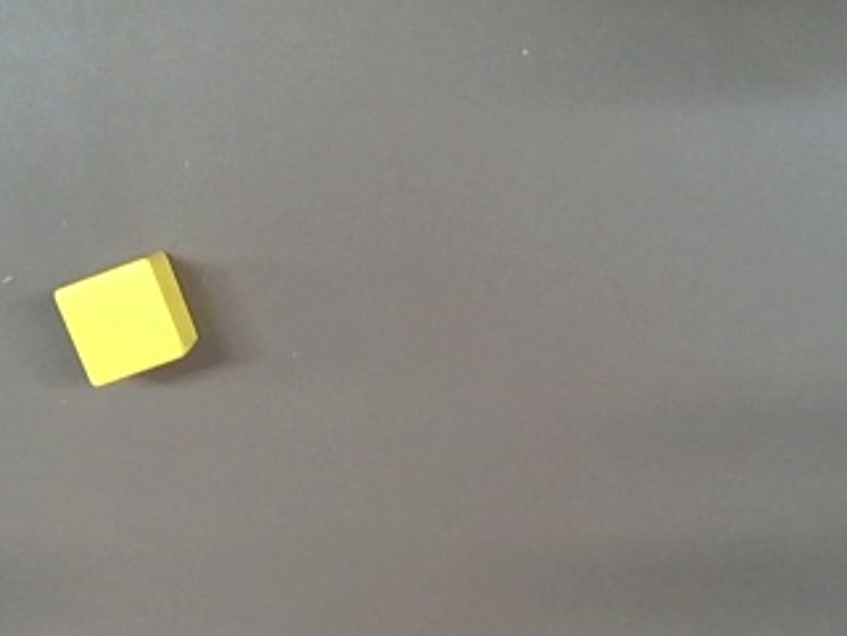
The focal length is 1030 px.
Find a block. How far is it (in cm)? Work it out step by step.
Position in the image: (127, 318)
Opposite edges: (110, 271), (146, 370)
Apparent size = √((146 - 110)² + (370 - 271)²) = 105 px
Real size ≈ 4.9 cm
Depth = focal length · real size / apparent size = 1030 · 4.9 / 105 = 48.1 cm
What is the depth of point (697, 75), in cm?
49.2
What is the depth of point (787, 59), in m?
0.488
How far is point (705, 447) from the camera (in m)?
0.543
